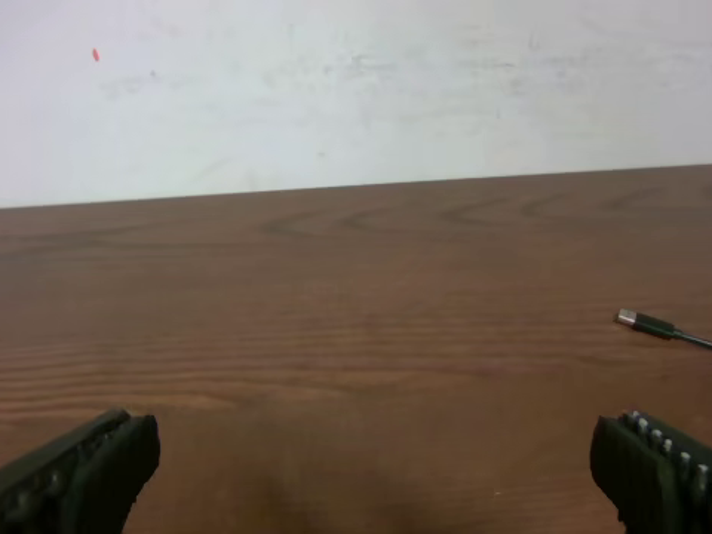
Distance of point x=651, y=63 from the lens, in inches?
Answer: 22.4 in.
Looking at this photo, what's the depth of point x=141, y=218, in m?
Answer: 0.560 m.
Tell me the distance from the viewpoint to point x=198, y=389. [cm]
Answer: 33.2 cm.
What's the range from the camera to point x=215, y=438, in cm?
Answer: 29.8 cm.
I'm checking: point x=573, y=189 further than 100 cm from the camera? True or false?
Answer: False.
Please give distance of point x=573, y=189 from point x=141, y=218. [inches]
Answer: 20.4 in.
